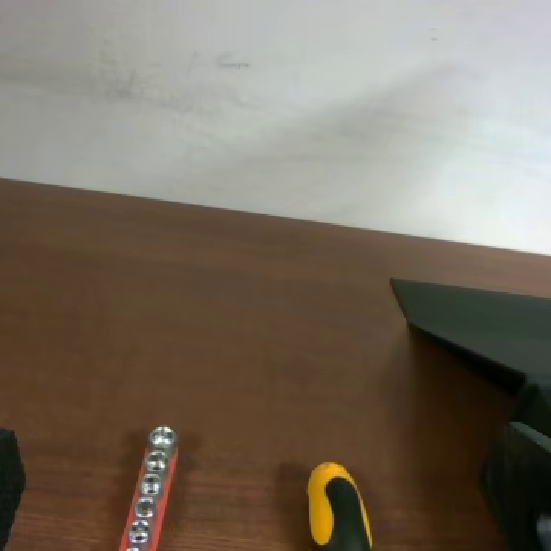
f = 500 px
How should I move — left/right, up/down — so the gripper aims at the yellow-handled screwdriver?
Right 39 millimetres / down 139 millimetres
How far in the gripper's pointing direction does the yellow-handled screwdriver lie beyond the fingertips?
96 millimetres
